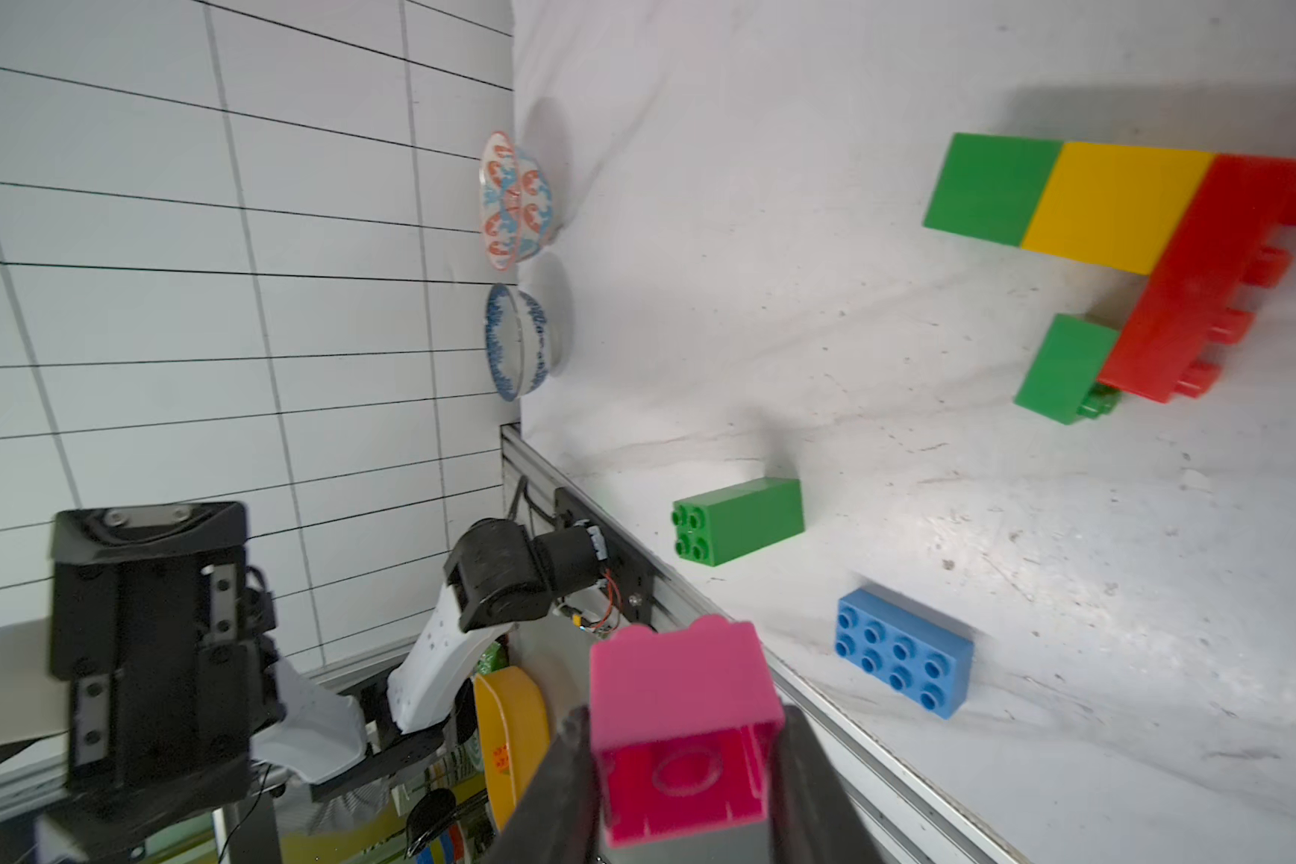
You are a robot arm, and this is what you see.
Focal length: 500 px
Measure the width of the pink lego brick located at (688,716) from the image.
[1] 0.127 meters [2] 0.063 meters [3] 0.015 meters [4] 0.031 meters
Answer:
[4] 0.031 meters
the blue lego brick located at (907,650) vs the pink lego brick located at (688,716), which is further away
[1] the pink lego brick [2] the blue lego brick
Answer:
[2] the blue lego brick
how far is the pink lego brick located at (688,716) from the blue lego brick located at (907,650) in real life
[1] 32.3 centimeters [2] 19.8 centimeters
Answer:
[2] 19.8 centimeters
